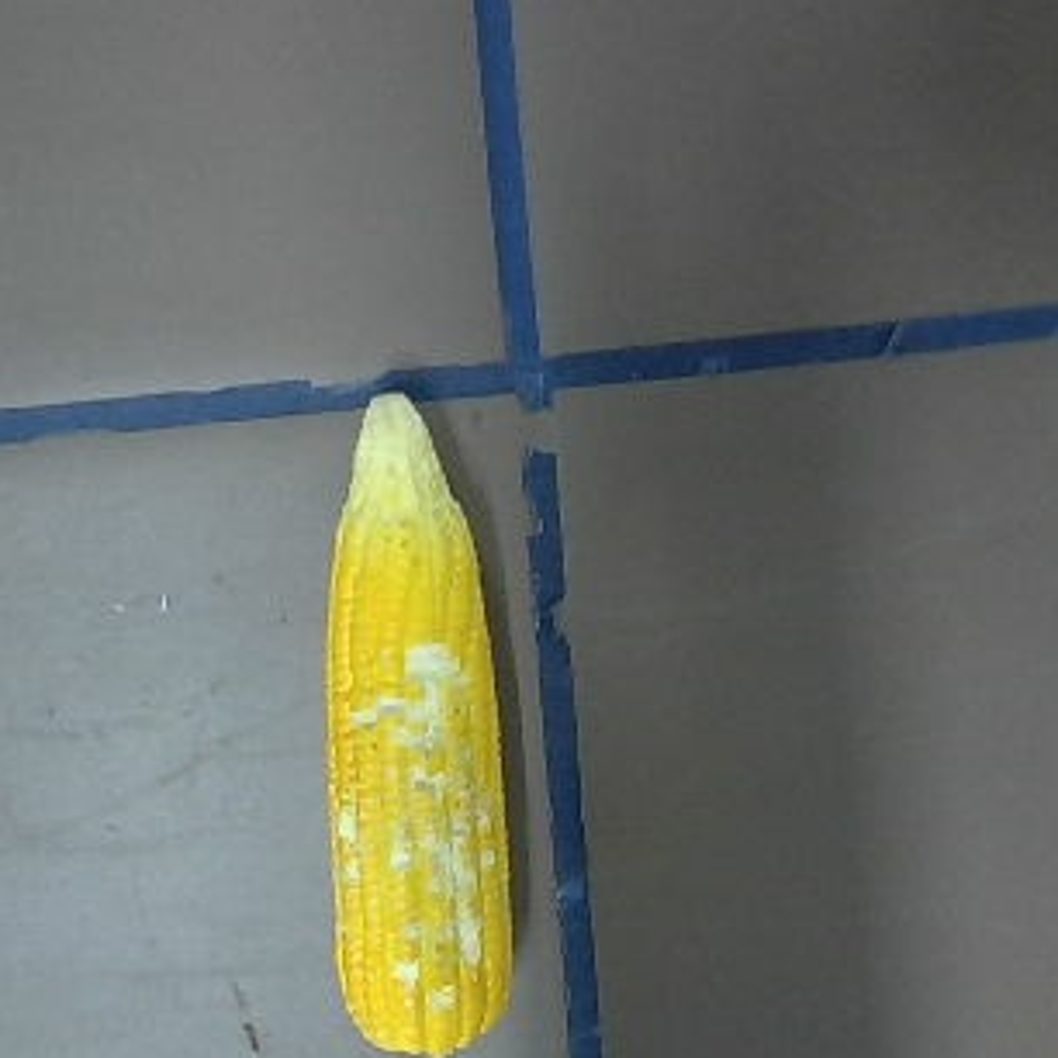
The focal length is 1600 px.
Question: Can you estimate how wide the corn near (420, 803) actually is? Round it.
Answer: Somewhere near 4 centimeters.

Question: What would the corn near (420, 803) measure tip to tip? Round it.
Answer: It comes to about 18 centimeters.

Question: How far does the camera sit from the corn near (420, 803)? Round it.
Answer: That's 42 centimeters.

